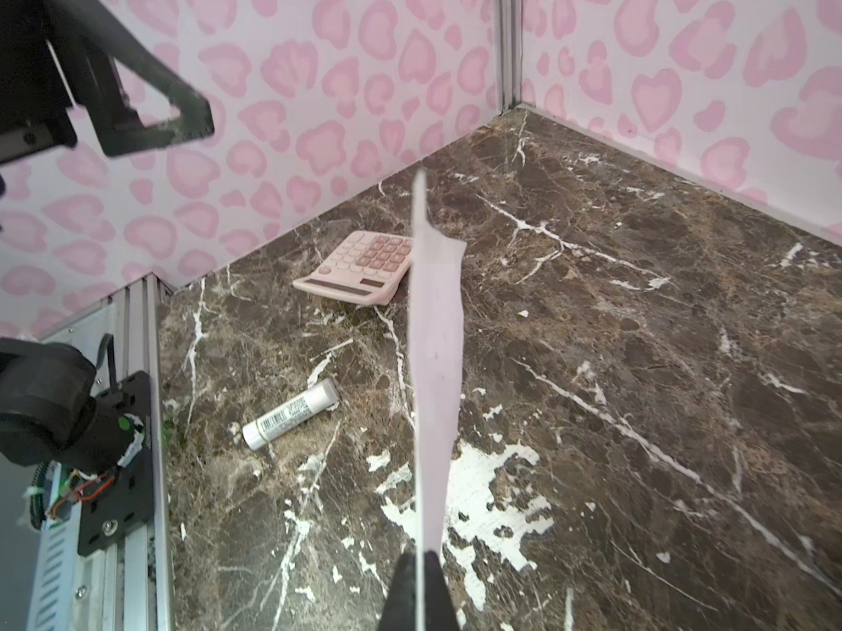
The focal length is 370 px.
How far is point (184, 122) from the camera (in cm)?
17.0
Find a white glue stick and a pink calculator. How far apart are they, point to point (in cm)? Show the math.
White glue stick: at (317, 397), depth ≈ 37.9 cm
Pink calculator: at (358, 276), depth ≈ 46.8 cm
Offset in the image plane ≈ 13.1 cm
Depth offset = 46.8 − 37.9 = 8.9 cm
Total distance = √(offset in the image plane² + depth offset²) = √(13.1² + 8.9²) = 15.8 cm
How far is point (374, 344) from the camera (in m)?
0.431
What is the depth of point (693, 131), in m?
0.478
